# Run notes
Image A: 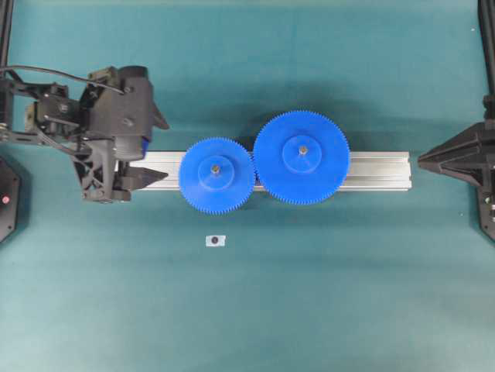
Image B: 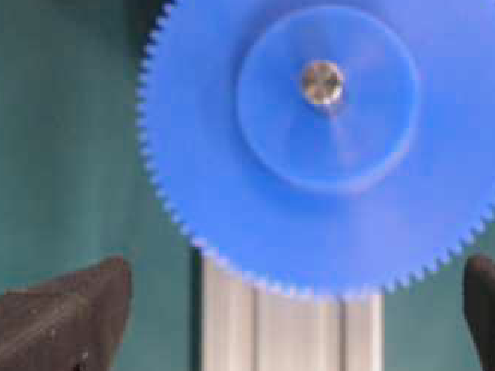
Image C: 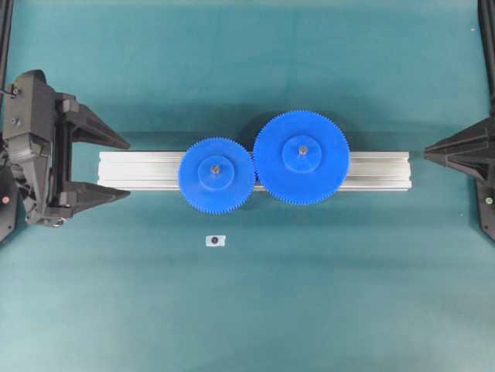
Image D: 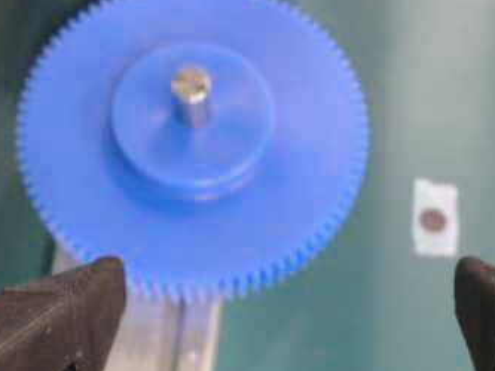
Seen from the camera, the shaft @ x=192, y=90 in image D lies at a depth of 0.315 m.
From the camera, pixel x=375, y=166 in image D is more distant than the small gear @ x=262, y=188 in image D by 0.064 m.
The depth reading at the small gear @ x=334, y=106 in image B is 0.278 m.
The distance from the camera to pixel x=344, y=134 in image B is 0.287 m.
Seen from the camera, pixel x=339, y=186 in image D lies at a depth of 0.332 m.
